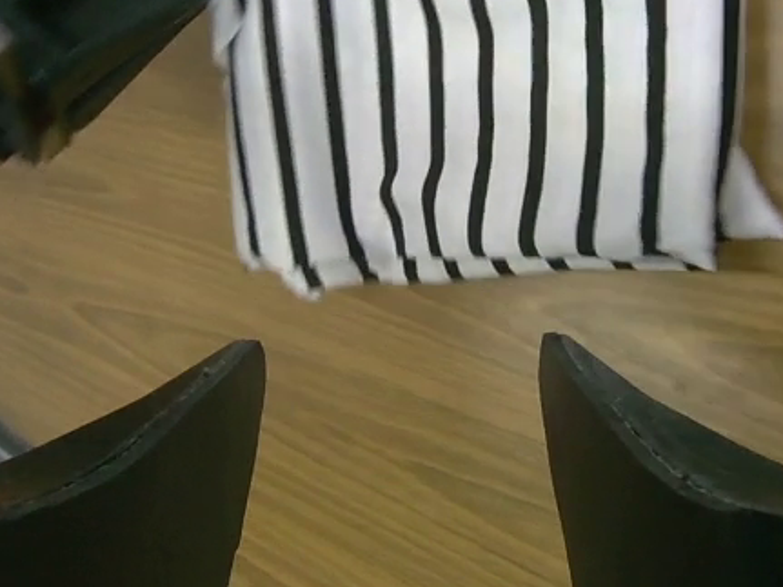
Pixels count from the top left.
If I tell the robot to shift its gripper leftward in the camera frame, will that help it reach the black strip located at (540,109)?
Answer: No.
Where would the black strip land, bottom or top, once the image is given a quarter-turn clockwise?
Answer: Bottom.
